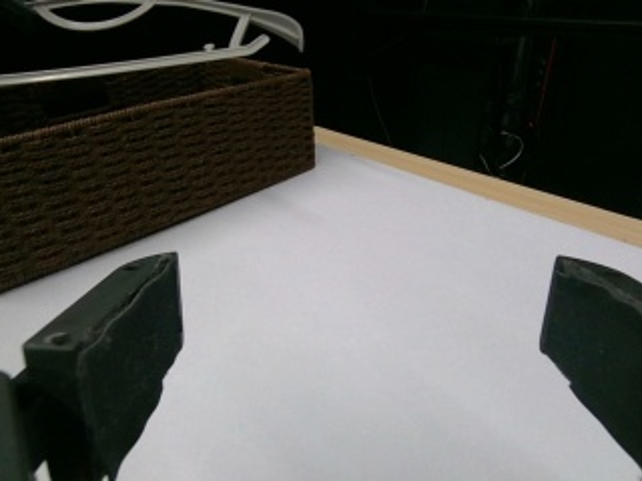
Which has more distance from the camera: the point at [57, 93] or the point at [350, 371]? point at [57, 93]
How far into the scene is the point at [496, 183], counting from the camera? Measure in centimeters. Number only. 54.3
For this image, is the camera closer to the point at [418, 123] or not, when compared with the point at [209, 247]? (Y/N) N
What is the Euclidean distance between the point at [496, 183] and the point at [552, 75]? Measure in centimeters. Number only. 142.0
